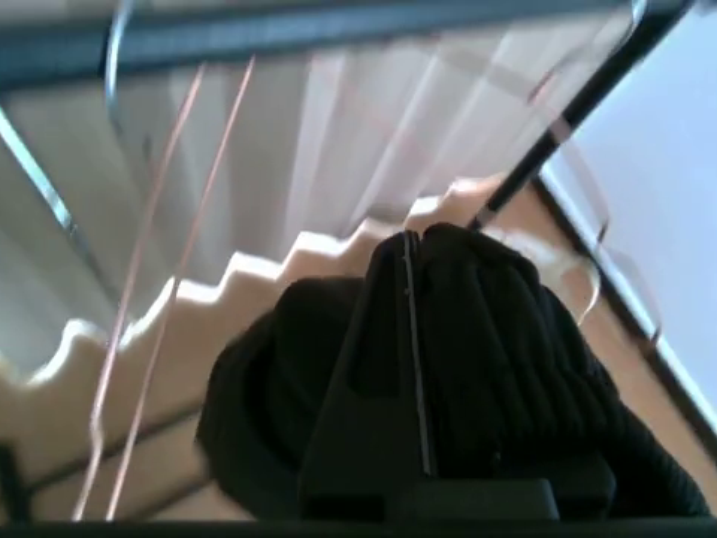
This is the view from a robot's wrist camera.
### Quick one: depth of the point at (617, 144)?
approximately 146.3 cm

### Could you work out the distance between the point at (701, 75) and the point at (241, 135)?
approximately 115.5 cm

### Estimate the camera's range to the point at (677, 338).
approximately 150.3 cm

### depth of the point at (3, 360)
approximately 113.9 cm

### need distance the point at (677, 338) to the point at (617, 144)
approximately 65.1 cm

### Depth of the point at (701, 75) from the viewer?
approximately 119.3 cm

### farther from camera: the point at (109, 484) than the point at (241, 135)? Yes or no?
yes

